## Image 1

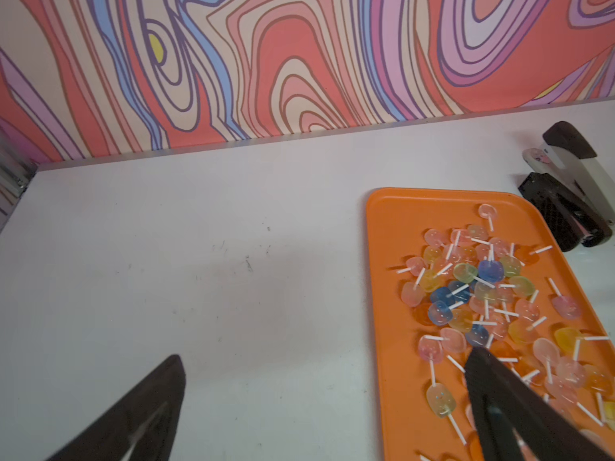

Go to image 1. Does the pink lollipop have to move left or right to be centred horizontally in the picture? left
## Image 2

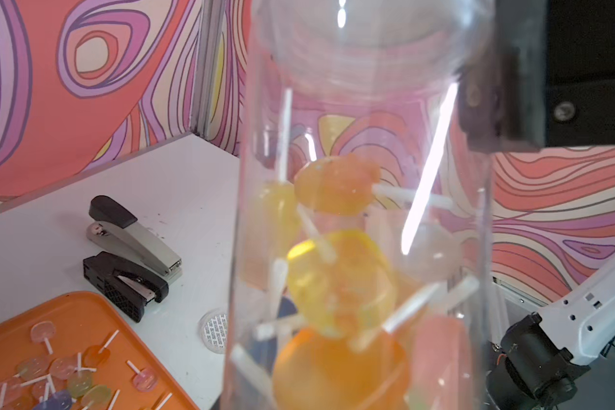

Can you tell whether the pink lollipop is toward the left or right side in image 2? left
